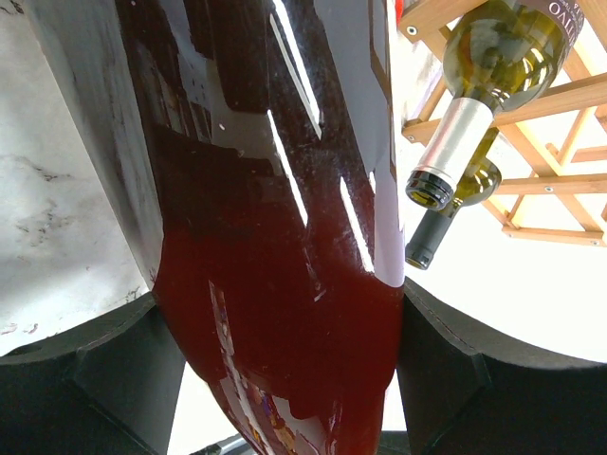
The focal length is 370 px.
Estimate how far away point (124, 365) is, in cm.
8.7
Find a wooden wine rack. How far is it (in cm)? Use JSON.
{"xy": [424, 21], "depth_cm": 26.0}
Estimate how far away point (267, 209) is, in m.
0.080
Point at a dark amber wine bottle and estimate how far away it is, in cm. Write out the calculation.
Location: (481, 179)
Edges: (411, 265), (491, 161)
Apparent span = sqrt((491 - 411)**2 + (265 - 161)**2) = 131 px
Actual span ~ 12.5 cm
Depth = focal length * actual span / apparent span = 370 * 12.5 / 131 = 35.3 cm
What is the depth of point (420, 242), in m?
0.361
